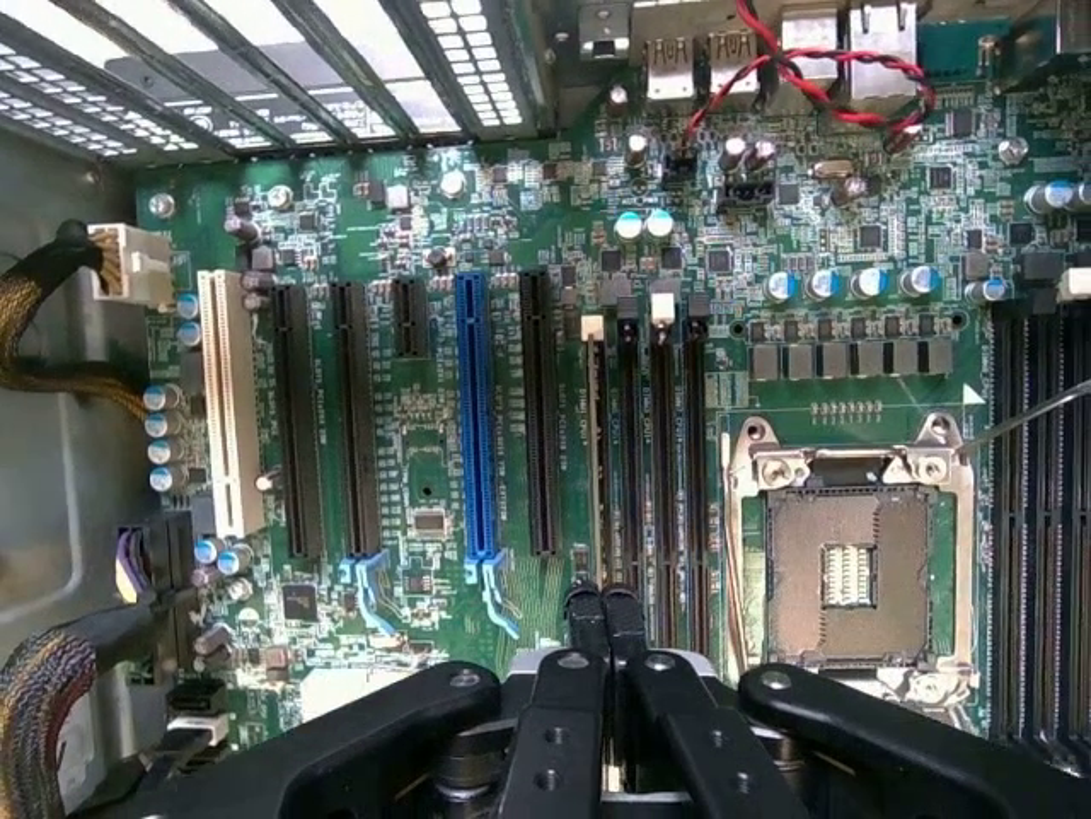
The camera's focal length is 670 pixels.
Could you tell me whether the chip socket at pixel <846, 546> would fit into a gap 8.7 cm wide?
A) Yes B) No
A

